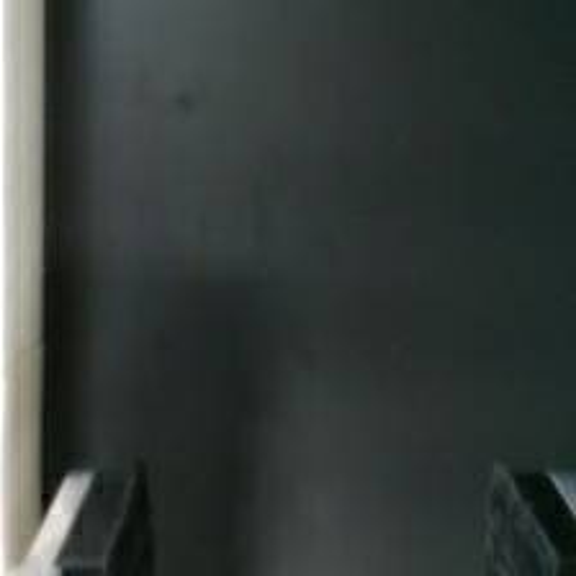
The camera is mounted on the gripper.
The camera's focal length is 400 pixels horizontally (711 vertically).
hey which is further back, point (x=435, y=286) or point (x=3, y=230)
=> Point (x=435, y=286) sits farther back.
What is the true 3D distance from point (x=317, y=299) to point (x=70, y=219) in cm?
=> Around 10.4cm, point to point.
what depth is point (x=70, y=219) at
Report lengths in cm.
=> Roughly 16.6cm.
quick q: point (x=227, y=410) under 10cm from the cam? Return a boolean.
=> false
